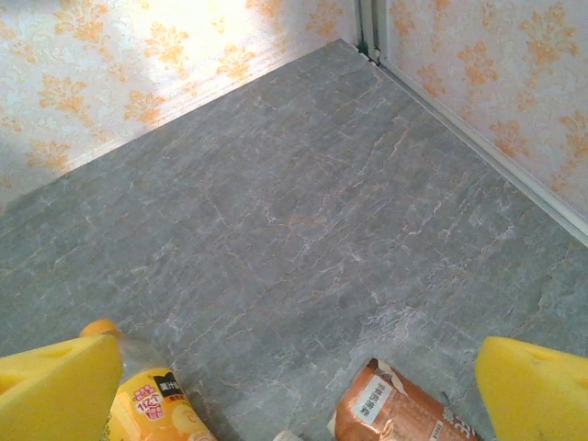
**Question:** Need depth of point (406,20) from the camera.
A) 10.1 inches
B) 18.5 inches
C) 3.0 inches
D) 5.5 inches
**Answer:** B

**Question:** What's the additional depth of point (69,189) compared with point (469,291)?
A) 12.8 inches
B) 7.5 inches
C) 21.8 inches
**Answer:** B

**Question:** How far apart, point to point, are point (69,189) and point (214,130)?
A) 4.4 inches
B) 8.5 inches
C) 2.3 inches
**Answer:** B

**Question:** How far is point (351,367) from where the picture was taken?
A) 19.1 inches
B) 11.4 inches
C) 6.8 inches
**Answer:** B

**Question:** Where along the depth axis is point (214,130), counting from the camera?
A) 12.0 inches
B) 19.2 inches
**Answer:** B

